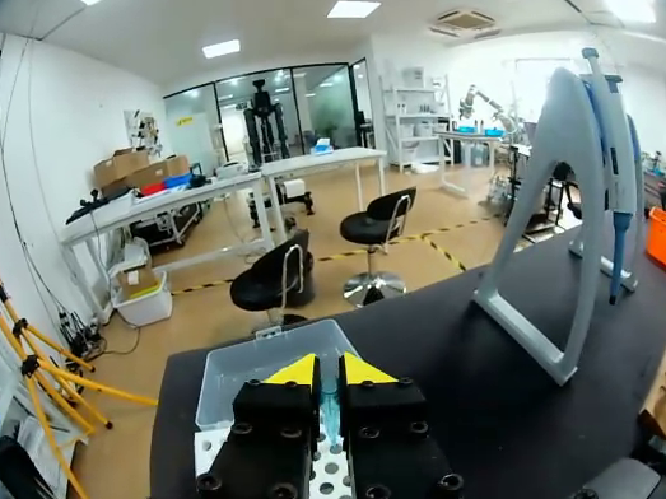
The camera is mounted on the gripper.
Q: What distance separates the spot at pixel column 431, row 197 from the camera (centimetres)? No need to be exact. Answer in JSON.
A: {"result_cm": 298}
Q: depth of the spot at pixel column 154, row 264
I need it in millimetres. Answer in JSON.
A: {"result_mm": 2337}
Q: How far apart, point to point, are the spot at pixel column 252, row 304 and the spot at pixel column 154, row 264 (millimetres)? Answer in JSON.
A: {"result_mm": 1996}
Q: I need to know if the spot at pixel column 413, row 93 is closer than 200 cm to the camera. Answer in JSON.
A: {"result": false}
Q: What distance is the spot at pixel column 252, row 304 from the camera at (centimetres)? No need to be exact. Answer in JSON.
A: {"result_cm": 103}
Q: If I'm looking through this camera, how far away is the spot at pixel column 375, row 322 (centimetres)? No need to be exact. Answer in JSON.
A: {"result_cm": 30}
